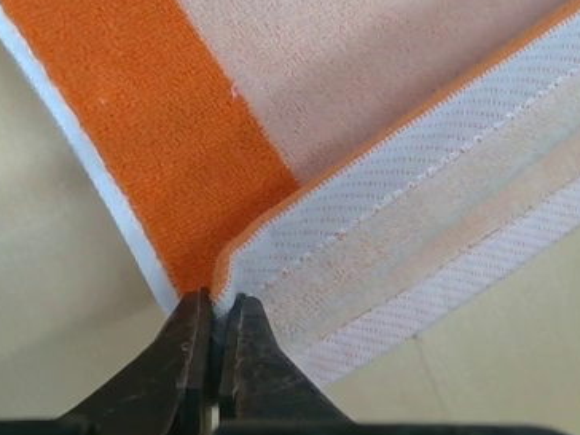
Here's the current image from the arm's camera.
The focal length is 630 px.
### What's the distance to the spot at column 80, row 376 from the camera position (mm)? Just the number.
198

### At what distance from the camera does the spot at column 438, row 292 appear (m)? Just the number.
0.213

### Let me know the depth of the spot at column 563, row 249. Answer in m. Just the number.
0.228

